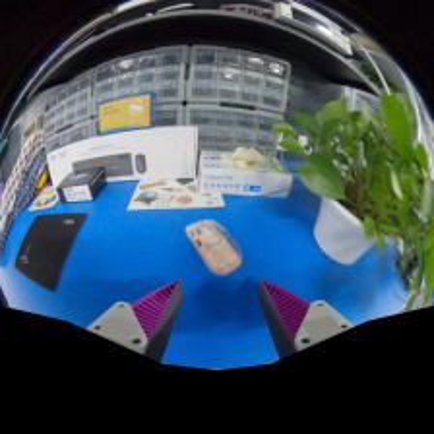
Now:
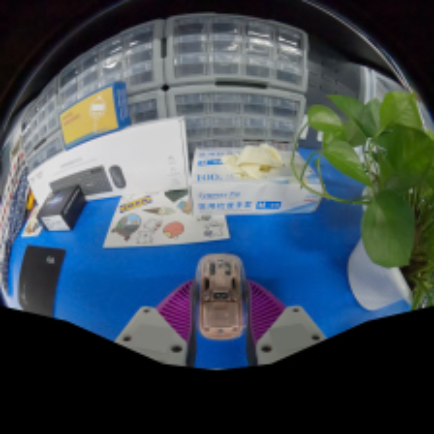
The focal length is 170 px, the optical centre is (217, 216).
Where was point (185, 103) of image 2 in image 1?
[196, 117]
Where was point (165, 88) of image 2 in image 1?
[184, 103]
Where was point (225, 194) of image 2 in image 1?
[223, 177]
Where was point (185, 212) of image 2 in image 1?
[192, 191]
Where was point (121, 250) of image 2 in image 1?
[142, 212]
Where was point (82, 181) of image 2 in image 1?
[108, 163]
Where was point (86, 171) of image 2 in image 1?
[113, 156]
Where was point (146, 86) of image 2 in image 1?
[171, 99]
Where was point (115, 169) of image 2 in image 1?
[140, 157]
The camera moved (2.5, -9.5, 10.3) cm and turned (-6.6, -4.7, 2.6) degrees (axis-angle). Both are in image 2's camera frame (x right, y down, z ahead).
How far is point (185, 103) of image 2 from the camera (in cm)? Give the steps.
Match in image 1: (196, 117)
Lens distortion: too large to triangulate
Depth by eye ≈ 26.4 cm
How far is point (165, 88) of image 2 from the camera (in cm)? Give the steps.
Match in image 1: (184, 103)
Lens distortion: too large to triangulate
Depth by eye ≈ 23.9 cm
